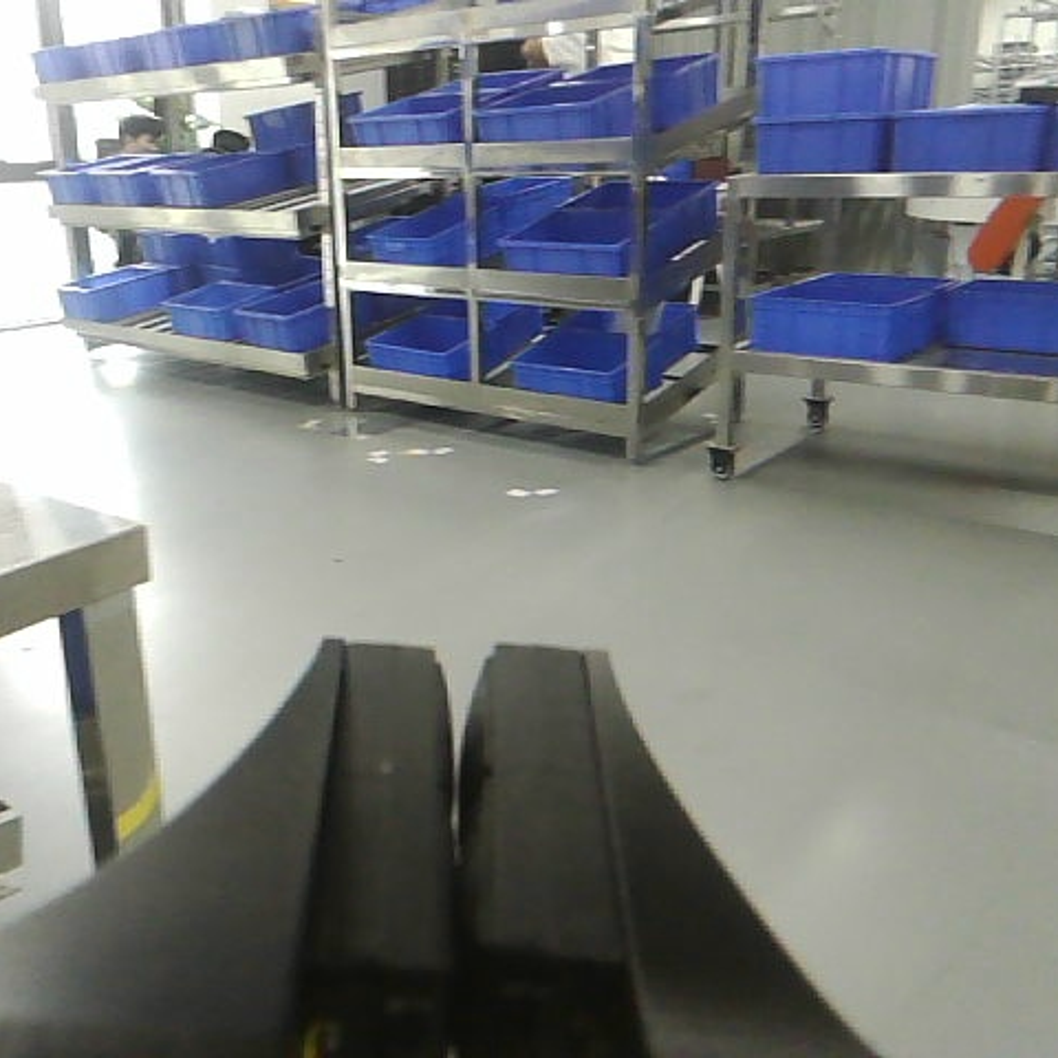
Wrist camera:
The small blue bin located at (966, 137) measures 0.16 m across.
